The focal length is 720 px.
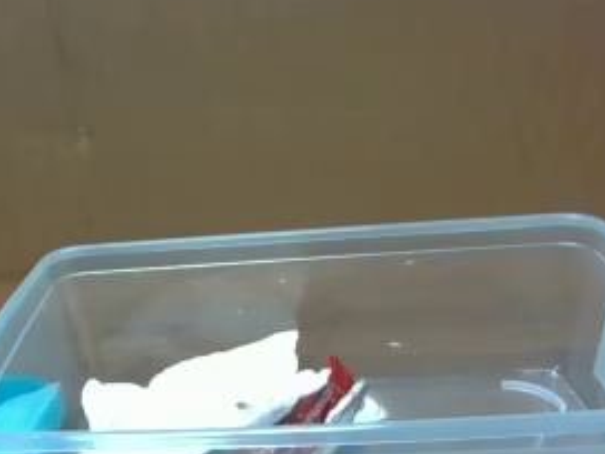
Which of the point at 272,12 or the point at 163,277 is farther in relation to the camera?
the point at 272,12

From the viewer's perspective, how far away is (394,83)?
0.58m

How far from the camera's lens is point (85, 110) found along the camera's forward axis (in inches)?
22.75

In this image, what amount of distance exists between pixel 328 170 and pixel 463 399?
240 millimetres

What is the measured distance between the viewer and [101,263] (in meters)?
0.41

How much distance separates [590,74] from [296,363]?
325 mm

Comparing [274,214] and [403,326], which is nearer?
[403,326]

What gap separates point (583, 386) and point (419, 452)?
0.638ft

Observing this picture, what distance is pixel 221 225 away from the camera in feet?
2.04

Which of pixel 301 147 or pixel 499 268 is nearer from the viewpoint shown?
pixel 499 268

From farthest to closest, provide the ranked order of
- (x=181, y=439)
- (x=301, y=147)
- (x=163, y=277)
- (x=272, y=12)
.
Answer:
(x=301, y=147) → (x=272, y=12) → (x=163, y=277) → (x=181, y=439)

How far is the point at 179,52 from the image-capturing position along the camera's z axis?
22.21 inches

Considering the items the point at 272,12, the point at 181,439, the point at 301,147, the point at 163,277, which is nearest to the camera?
the point at 181,439

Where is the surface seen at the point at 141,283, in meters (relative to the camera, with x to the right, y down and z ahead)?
(-0.095, 0.033, 0.415)

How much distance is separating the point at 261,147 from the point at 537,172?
222 millimetres

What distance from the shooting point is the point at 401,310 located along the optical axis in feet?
1.43

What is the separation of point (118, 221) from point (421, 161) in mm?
258

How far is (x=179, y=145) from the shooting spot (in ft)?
1.95

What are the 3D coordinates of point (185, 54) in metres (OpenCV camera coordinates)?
(-0.092, -0.133, 0.565)

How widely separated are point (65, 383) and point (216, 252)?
11.7 cm

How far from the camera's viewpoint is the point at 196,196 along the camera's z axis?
2.005 feet

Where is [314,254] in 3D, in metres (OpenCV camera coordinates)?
(0.005, 0.016, 0.418)

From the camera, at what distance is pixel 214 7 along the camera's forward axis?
0.55 m
